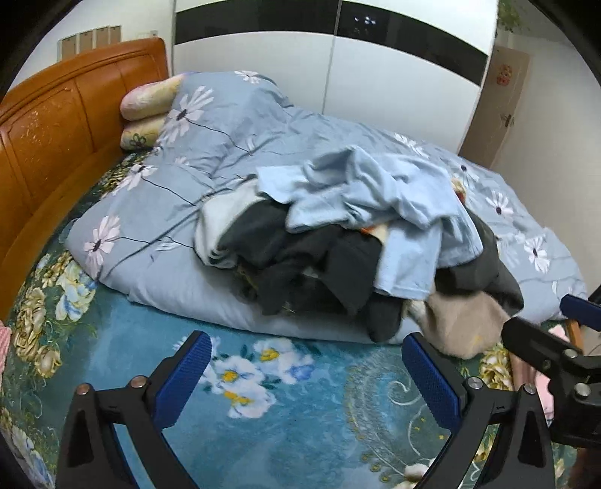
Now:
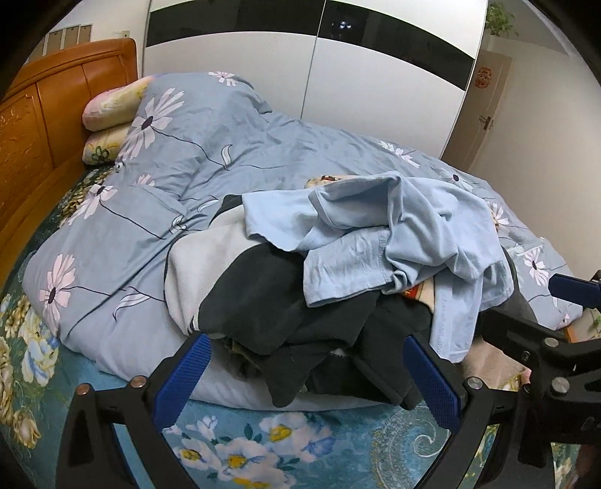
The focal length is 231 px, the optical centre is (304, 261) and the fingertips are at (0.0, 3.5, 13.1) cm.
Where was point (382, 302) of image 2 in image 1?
[344, 236]
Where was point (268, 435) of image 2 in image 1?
[259, 355]
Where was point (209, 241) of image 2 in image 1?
[230, 199]
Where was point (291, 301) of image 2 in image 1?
[279, 232]
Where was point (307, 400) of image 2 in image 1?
[293, 323]
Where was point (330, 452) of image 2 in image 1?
[308, 378]
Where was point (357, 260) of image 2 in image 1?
[325, 203]
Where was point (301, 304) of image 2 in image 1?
[284, 233]
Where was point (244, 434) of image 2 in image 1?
[240, 353]
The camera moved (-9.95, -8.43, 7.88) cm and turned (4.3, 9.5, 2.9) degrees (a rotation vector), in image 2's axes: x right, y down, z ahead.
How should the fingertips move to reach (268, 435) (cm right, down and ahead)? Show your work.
Match in image 1: (259, 355)
Lens distortion: too large to triangulate
Depth: about 22.9 cm
Right of the camera: about -4.5 cm
Down from the camera: about 21.9 cm
From the fingertips = (right, down, depth) - fingertips = (-4.5, 21.9, 22.9) - (0.0, 3.5, 13.1) = (-4.5, 18.4, 9.8) cm
Between the fingers? no
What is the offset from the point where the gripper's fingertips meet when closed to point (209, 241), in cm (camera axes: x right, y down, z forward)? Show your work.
Match in image 1: (230, 199)
Lens distortion: too large to triangulate
Depth: about 25.3 cm
Right of the camera: about -11.1 cm
Down from the camera: about -2.4 cm
From the fingertips = (right, down, depth) - fingertips = (-11.1, -2.4, 25.3) - (0.0, 3.5, 13.1) = (-11.1, -5.9, 12.2) cm
Between the fingers? no
